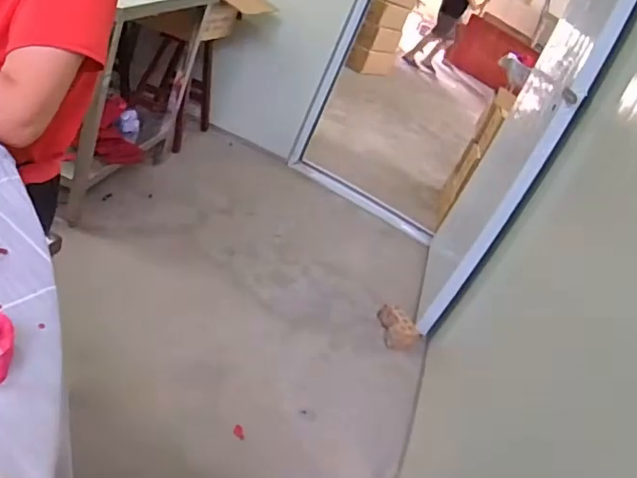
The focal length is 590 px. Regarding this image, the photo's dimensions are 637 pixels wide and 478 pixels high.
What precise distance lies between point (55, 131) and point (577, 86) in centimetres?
153.8

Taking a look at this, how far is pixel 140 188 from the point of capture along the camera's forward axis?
2300 mm

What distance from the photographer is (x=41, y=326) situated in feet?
1.377

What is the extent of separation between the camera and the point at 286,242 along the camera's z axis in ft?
7.842

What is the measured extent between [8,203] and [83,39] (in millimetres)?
255

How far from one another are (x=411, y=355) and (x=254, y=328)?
598 mm

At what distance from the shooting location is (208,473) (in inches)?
51.93

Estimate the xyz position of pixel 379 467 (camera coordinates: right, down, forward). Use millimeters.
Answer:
(192, 641, 1601)

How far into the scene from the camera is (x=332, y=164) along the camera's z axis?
322.4 centimetres

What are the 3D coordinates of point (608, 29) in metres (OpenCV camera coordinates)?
(0.959, -0.717, 1.663)

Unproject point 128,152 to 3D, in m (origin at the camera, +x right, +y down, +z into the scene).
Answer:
(-0.676, -0.332, 2.071)

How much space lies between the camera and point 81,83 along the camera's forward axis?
2.679ft

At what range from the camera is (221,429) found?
1.446m

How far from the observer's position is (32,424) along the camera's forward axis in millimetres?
345

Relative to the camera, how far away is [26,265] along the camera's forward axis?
467 millimetres
